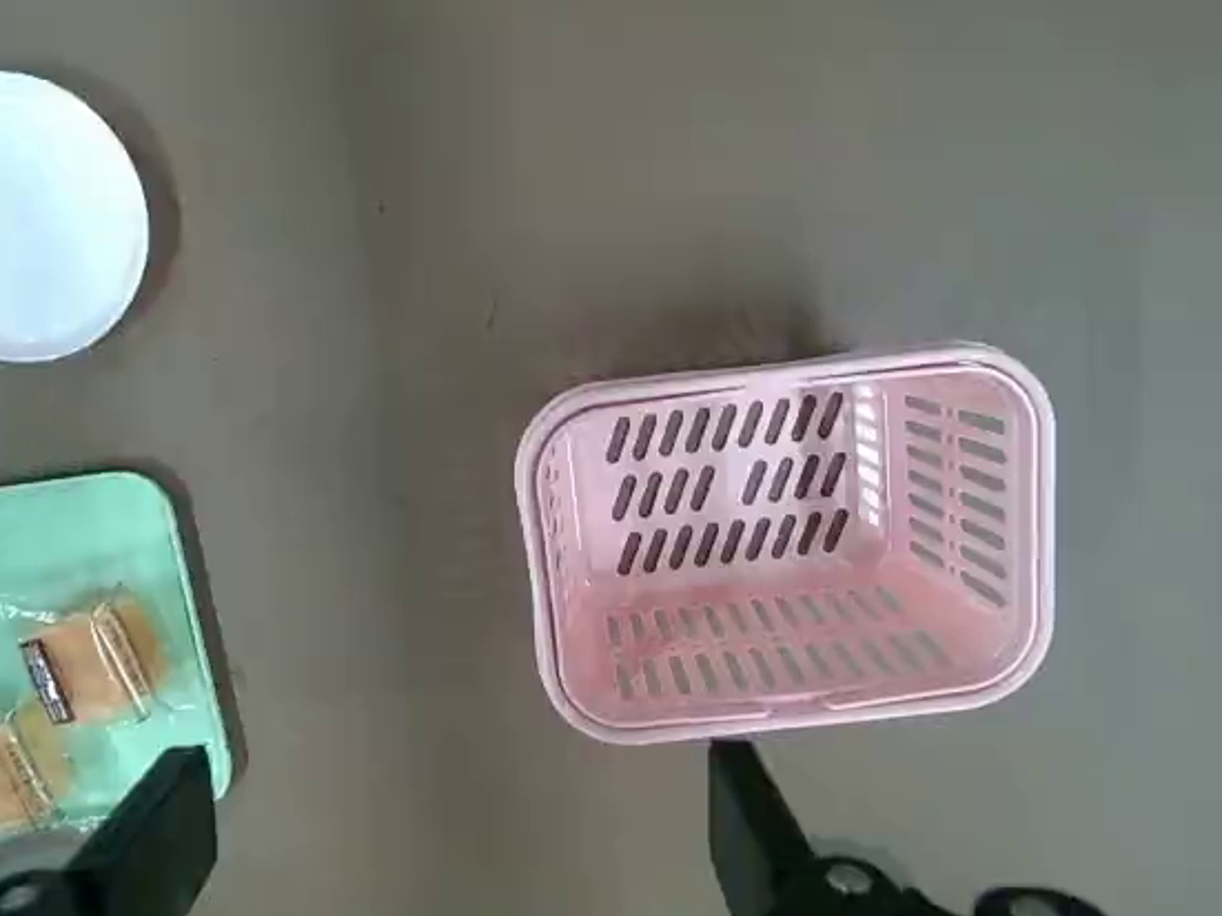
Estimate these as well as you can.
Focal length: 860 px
With an aperture of 18 inches, is the gripper wide enough for the pink basket located at (795, 544)? Return a boolean.
Answer:
True
Taking the pink basket located at (795, 544) as the fixed target, in which direction, right or left, must the white plate located at (7, 189) travel within the frame?
Answer:
Right.
In the image, does the pink basket located at (795, 544) appear up or down from the white plate located at (7, 189)?
Answer:
Down.
